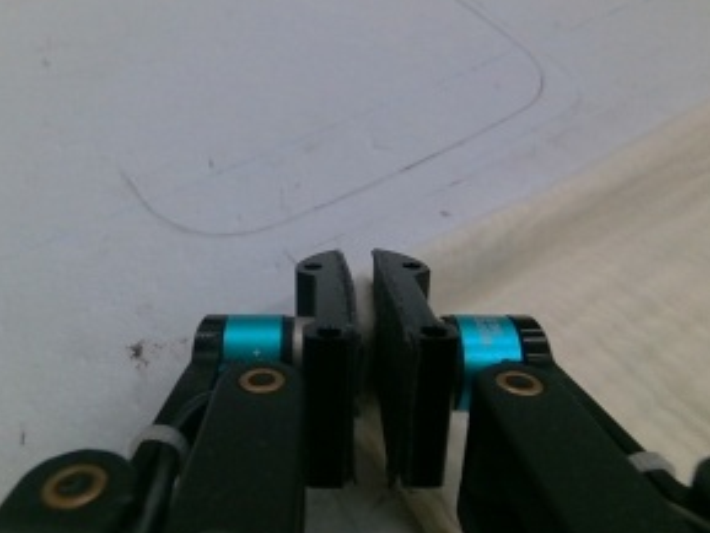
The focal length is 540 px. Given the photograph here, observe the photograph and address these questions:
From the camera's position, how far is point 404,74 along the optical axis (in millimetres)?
182

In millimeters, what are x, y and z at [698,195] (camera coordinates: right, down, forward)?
(99, -21, 164)

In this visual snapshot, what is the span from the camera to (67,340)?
4.39 inches

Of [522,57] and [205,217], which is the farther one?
[522,57]

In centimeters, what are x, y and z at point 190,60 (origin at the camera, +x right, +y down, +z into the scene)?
(-5.5, -6.9, 17.3)

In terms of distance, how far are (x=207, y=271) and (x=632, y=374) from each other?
0.10 m

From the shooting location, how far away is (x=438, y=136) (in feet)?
0.54

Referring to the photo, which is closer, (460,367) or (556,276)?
(460,367)

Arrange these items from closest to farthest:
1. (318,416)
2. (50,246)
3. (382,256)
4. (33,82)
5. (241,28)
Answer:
(318,416) < (382,256) < (50,246) < (33,82) < (241,28)

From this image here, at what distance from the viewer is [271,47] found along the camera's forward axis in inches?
7.17

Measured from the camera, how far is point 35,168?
0.454 feet

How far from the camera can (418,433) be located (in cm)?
8.0

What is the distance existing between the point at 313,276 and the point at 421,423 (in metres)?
0.03

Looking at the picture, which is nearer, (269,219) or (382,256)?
(382,256)

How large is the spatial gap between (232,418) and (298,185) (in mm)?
95

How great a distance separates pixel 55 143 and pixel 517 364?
0.14m

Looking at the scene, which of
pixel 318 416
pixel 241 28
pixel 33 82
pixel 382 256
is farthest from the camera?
pixel 241 28

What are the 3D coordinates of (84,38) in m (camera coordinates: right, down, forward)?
(-0.092, -0.078, 0.174)

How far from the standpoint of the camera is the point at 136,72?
6.55 inches

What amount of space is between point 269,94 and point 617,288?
114 mm

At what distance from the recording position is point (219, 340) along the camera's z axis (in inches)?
3.18

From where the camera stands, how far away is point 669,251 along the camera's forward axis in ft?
0.49

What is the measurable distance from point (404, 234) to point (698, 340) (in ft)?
0.24
